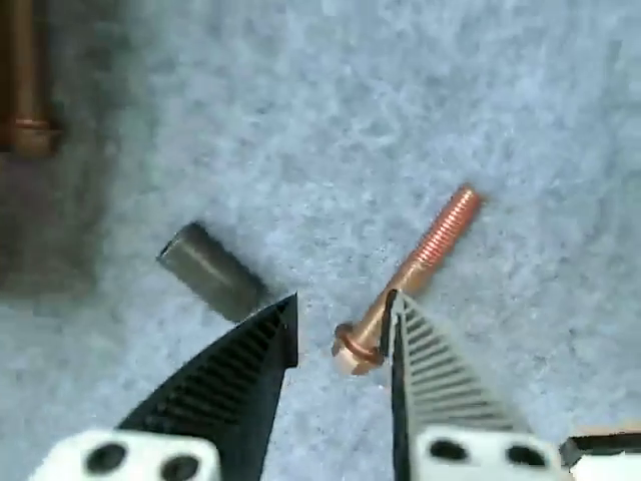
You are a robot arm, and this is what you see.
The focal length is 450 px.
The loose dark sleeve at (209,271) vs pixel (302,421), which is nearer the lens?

The loose dark sleeve at (209,271)

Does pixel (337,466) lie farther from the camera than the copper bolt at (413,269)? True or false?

True

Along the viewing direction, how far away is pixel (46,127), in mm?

~127 millimeters

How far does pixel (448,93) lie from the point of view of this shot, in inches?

~4.9 inches

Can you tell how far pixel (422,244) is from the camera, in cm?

~14.5 centimeters

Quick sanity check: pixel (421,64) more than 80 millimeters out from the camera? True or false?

True

